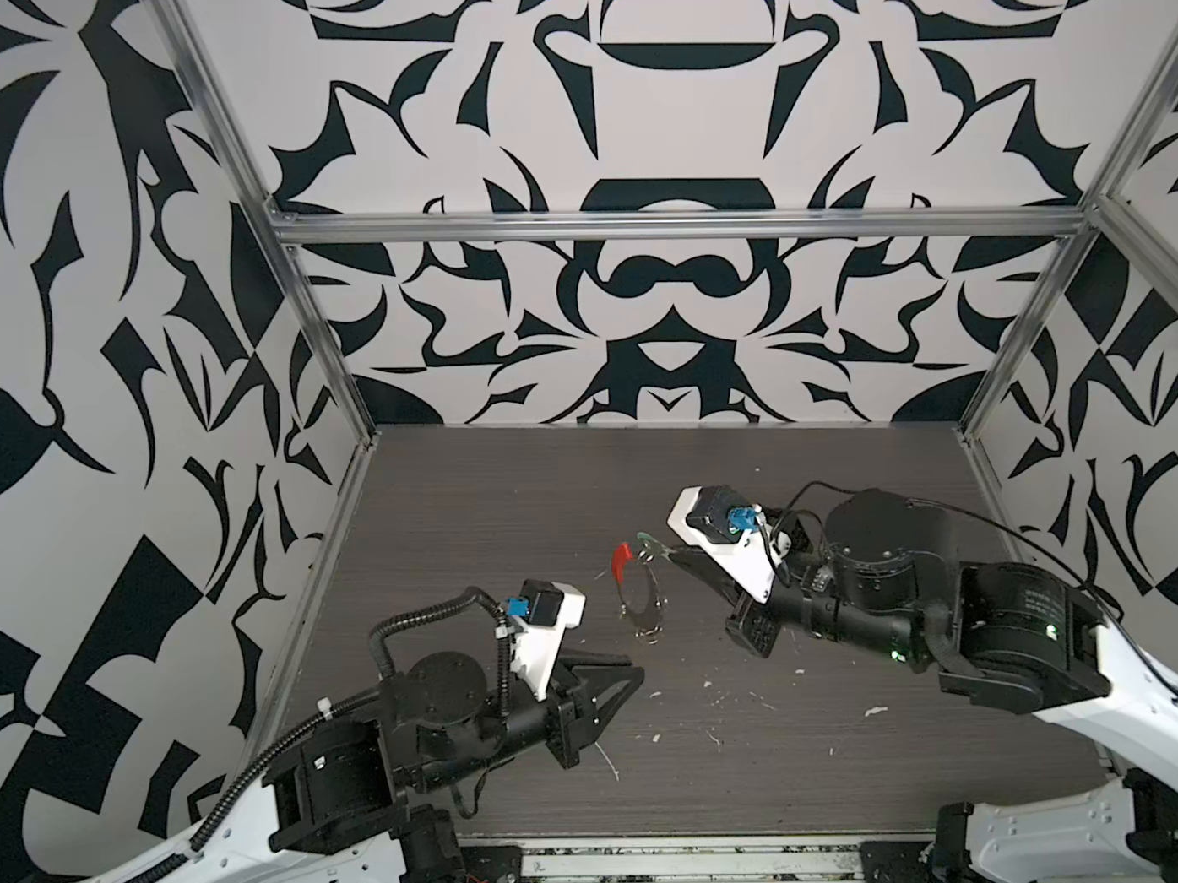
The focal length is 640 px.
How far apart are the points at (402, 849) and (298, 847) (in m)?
0.22
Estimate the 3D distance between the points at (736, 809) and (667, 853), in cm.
10.0
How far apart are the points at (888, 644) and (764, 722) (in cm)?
51.4
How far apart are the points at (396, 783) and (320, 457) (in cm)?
81.2
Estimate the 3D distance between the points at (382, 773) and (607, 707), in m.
0.19
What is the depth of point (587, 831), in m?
0.79
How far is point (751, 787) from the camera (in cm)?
82.1
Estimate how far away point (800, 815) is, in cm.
80.4
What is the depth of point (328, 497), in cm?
118.2
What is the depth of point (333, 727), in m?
0.48
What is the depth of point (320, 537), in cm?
113.0
